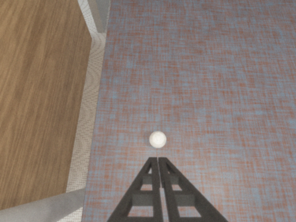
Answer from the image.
Input: Q: how far are the fingertips from the ball?
Output: Around 25.8 centimeters to the ball.
